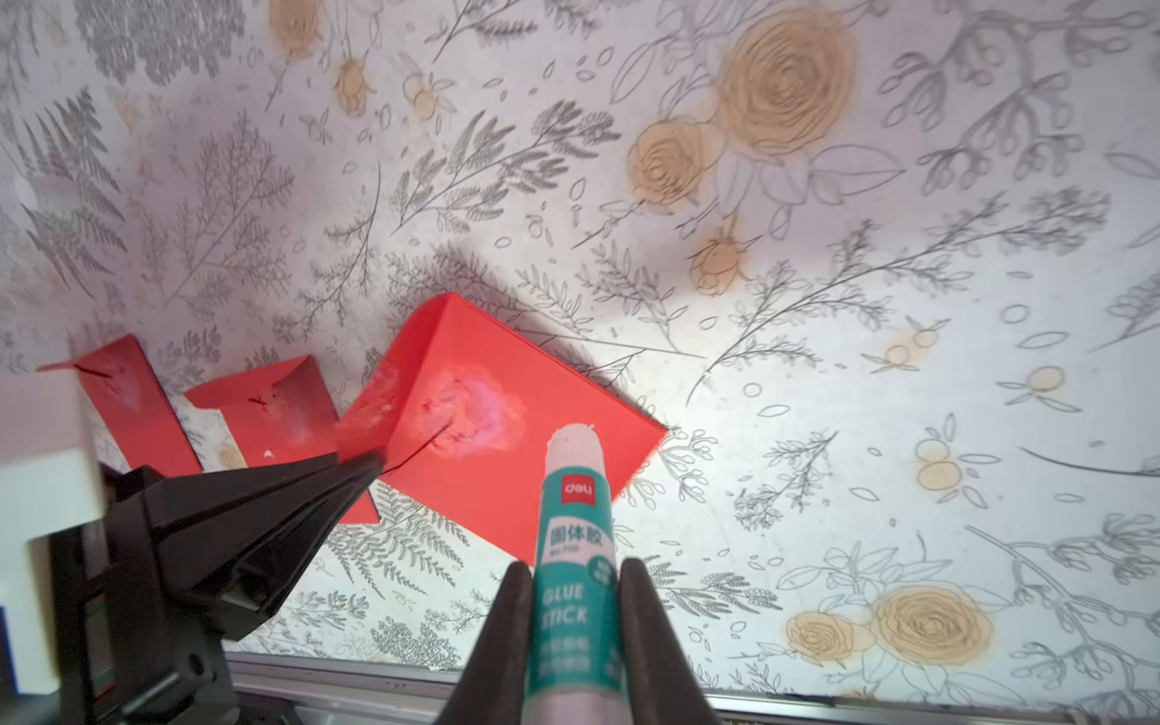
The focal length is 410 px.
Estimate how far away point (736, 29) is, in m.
0.131
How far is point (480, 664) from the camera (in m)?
0.066
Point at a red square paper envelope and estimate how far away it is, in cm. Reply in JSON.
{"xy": [465, 383], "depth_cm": 20.2}
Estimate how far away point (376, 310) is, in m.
0.217
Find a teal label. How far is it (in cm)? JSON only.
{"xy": [577, 658], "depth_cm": 7.2}
